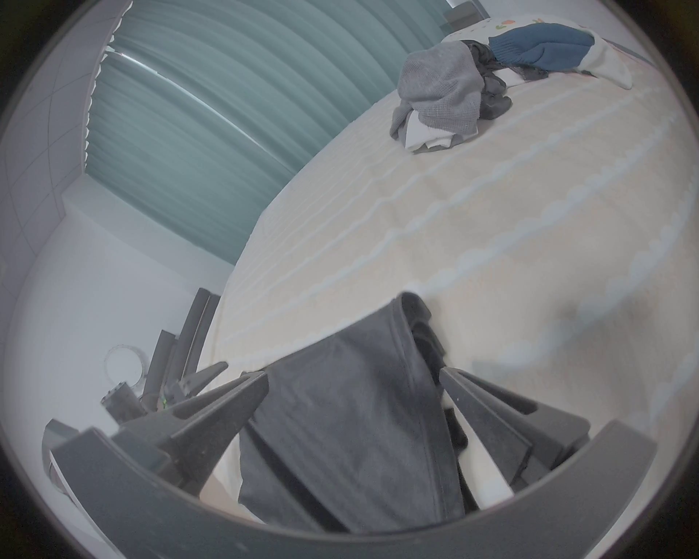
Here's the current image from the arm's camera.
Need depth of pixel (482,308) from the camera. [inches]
4.5 inches

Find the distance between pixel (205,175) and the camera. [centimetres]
133.3 centimetres

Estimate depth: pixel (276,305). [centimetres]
34.9 centimetres

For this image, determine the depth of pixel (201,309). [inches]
73.0 inches

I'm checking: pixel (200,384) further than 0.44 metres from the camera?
no

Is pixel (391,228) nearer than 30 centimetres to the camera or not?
yes

